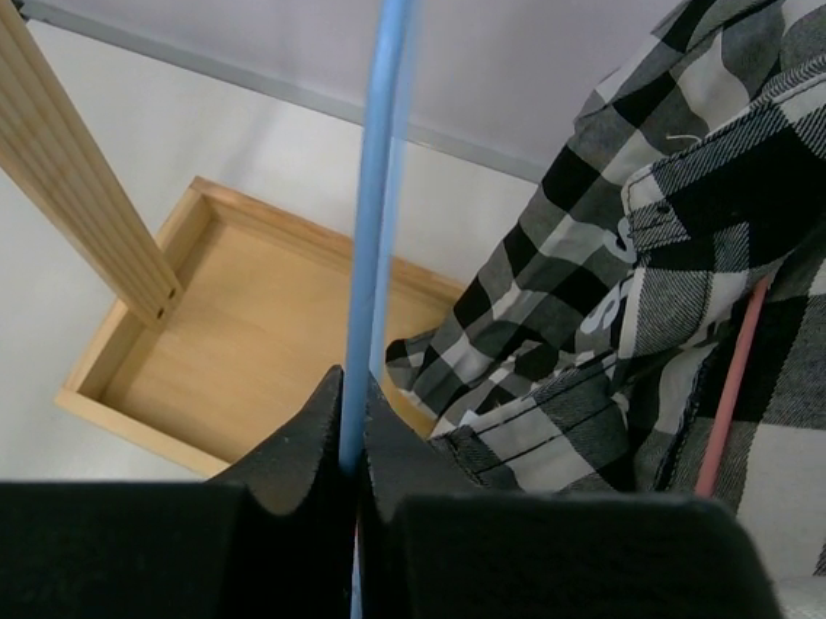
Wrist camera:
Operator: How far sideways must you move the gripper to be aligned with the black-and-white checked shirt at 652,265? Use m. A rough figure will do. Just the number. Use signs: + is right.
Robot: 0.10
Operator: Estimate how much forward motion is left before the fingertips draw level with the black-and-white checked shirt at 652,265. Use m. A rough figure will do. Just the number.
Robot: 0.04
